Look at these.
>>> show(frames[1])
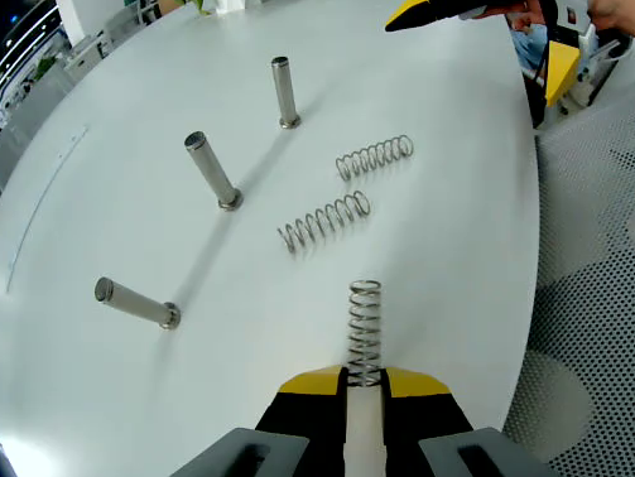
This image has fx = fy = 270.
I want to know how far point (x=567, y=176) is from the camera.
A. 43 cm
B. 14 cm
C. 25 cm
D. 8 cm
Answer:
B
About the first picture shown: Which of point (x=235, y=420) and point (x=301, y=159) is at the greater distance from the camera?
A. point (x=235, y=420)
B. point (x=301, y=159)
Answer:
B
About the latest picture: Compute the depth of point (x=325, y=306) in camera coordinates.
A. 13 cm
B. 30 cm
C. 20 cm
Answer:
A
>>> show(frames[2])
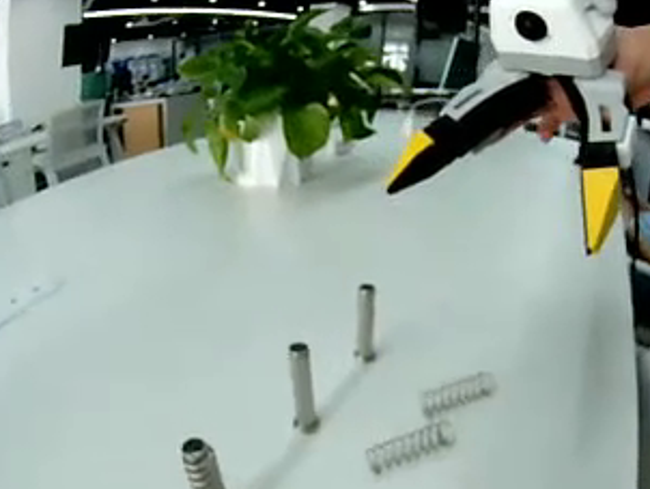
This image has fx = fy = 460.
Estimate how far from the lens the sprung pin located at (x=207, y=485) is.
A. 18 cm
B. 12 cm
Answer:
A
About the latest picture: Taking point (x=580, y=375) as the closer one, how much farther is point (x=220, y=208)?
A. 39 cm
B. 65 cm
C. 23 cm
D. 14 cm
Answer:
A
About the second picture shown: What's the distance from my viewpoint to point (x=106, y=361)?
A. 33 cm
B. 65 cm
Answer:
A
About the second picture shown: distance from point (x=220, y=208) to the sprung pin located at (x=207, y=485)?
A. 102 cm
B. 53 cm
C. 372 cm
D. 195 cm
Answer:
B
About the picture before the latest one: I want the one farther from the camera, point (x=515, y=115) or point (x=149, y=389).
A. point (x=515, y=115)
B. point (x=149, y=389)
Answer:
A
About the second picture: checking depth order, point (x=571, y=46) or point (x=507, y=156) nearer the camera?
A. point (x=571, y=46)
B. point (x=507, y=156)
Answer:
A
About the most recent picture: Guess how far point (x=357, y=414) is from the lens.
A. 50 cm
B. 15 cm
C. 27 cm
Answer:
C
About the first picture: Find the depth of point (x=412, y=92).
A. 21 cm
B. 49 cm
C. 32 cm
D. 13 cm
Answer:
A
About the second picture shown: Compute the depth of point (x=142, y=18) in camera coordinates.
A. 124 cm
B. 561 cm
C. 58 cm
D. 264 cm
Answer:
B
